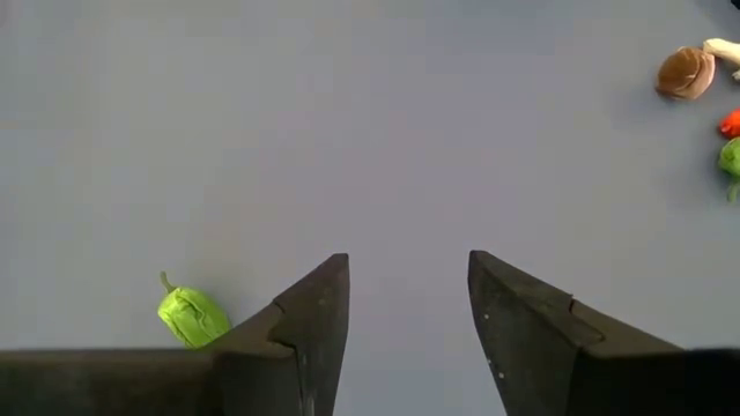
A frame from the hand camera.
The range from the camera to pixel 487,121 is 24.3 centimetres.
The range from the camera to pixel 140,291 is 21.9 centimetres.
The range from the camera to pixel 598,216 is 21.6 centimetres.
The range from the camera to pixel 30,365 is 3.4 centimetres.
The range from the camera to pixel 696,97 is 23.4 centimetres.
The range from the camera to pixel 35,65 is 28.6 centimetres.
